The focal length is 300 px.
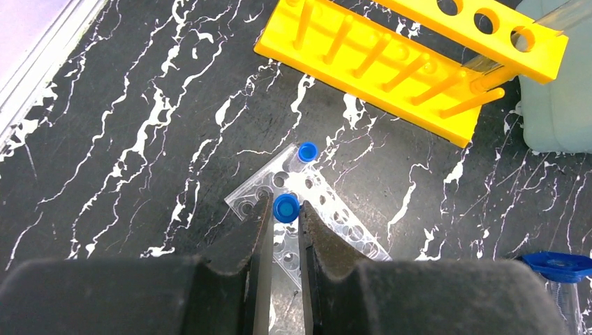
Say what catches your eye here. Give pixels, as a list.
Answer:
- clear holed rack (328, 210)
- clear blue-capped tube (286, 206)

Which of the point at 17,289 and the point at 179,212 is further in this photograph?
the point at 179,212

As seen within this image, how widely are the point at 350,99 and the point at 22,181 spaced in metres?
0.31

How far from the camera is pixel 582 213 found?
1.049 ft

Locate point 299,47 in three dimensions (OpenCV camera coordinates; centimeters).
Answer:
(0.9, -11.6, 28.5)

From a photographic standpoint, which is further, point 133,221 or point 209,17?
point 209,17

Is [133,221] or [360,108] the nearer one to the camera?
[133,221]

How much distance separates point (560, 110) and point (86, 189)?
0.43 m

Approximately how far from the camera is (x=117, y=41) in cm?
28.3

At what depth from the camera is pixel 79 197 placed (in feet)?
0.87

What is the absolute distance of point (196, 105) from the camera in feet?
0.94

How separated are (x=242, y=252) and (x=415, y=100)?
0.859ft

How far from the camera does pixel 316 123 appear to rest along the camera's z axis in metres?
0.30

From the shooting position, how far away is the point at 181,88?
285 millimetres

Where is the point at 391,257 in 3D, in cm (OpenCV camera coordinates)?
(9.8, 8.4, 29.1)

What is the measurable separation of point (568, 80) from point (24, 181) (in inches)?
19.18

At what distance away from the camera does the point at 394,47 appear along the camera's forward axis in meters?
0.30

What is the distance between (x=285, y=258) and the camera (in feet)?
0.91
